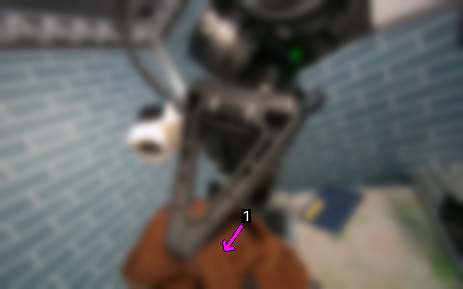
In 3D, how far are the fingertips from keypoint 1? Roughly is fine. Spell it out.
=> Two centimetres
